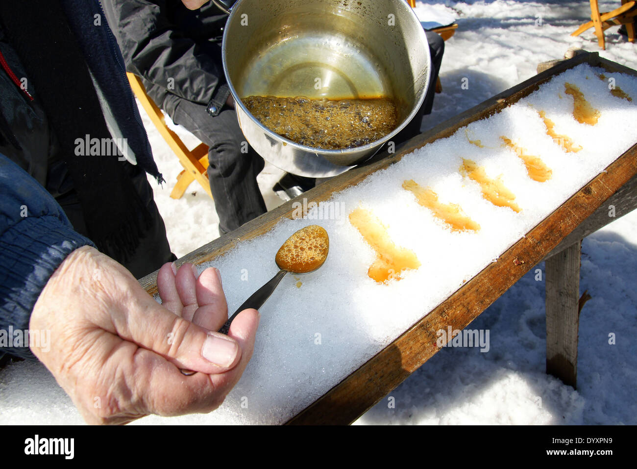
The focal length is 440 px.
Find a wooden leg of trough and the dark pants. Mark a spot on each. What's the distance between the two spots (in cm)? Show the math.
Wooden leg of trough: at (563, 312), depth ≈ 94.0 cm
Dark pants: at (225, 161), depth ≈ 111.3 cm
Offset in the image plane ≈ 84.1 cm
Depth offset = 111.3 − 94.0 = 17.3 cm
Straight-line distance = √(offset in the image plane² + depth offset²) = √(84.1² + 17.3²) = 85.9 cm
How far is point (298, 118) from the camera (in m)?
0.723
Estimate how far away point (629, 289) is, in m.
1.171
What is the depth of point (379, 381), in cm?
59.2
